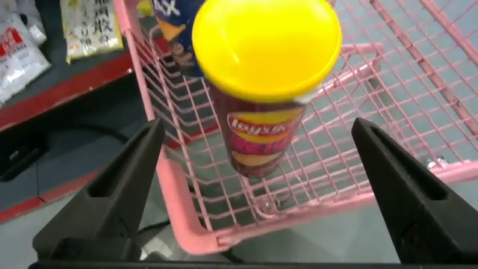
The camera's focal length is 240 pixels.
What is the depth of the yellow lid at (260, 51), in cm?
10.5
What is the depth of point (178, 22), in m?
0.254
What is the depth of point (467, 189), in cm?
79.2
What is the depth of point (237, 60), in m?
0.103
